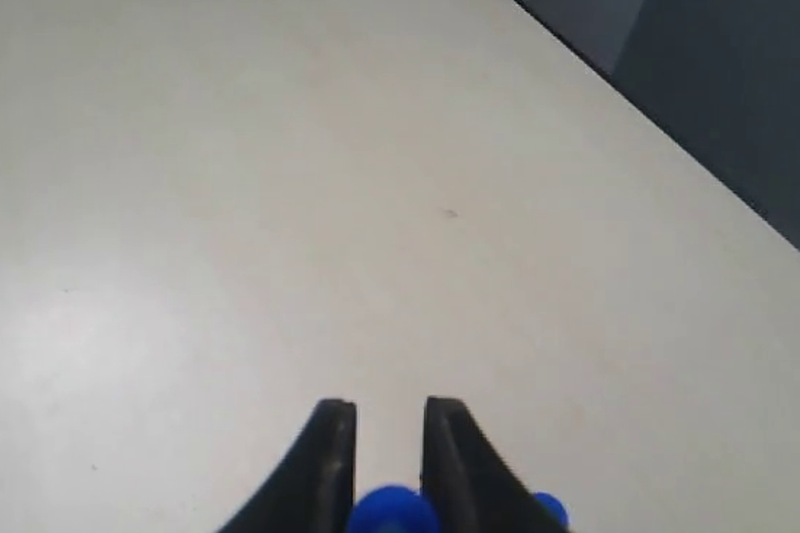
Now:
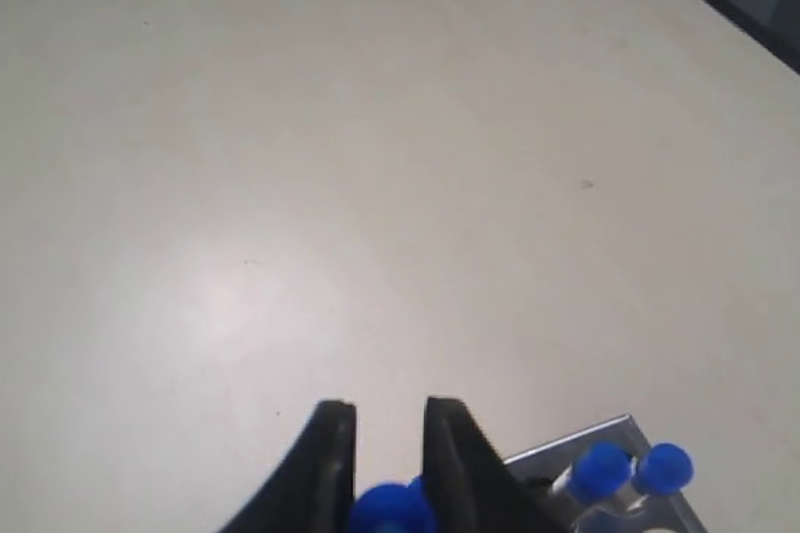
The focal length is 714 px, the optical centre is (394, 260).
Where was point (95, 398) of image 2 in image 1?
out of view
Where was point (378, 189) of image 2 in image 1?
[228, 209]
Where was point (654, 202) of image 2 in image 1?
[515, 230]
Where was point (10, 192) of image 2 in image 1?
out of view
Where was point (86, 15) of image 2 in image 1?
out of view
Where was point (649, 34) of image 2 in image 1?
[508, 66]
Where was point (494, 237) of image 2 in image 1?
[355, 263]
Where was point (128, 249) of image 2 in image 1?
out of view
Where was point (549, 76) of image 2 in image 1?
[412, 100]
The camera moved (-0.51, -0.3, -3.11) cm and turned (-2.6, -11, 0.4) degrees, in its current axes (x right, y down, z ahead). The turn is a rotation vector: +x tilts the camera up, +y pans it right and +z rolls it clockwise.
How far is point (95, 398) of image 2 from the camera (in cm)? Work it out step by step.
Match in image 1: out of view, so can't triangulate
Depth by eye ~ 34.7 cm
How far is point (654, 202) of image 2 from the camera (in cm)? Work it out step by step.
Match in image 1: (515, 230)
Lens distortion: small
Without the rotation = (515, 230) rotated by (2.6, 11, -0.4) degrees = (663, 193)
Parallax in x = 663 - 654 = 9 px, too small to triangulate
Depth by eye ~ 43.3 cm
